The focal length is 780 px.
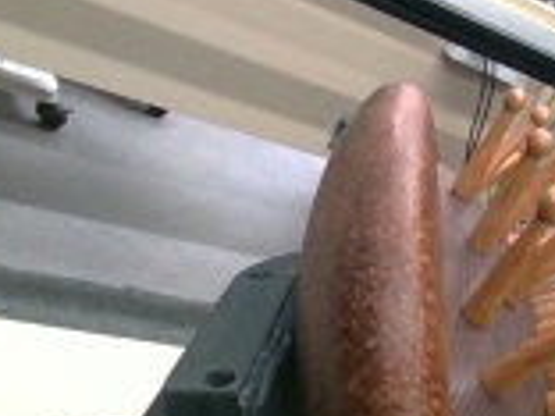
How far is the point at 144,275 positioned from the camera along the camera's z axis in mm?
1492

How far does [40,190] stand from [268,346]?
1.58 meters

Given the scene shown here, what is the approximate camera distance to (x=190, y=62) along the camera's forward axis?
1.33 meters

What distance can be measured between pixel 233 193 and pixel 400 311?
184.4cm

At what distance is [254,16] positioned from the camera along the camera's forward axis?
1302mm

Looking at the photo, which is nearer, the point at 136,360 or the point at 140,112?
the point at 136,360

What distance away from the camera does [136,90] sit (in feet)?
4.42

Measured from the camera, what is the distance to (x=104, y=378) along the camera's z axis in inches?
14.05

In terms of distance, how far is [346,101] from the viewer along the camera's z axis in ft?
4.64

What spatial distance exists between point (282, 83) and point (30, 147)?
62.3cm

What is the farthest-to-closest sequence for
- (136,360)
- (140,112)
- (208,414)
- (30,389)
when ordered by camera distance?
(140,112), (136,360), (30,389), (208,414)

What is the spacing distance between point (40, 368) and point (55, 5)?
1.00 metres

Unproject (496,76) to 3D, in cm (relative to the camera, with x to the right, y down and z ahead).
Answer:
(40.9, -24.6, 141.4)

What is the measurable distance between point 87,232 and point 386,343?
1.51m

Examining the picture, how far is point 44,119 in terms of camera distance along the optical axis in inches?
71.55

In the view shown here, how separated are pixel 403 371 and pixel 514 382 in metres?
0.03

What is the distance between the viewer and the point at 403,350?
6.9 centimetres

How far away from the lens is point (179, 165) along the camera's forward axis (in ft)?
6.29

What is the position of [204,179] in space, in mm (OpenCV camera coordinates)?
(-162, -64, 1909)

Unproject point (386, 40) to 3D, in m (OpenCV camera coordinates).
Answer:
(0.192, -0.289, 1.354)

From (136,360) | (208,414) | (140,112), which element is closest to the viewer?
(208,414)

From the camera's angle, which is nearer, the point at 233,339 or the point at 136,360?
the point at 233,339
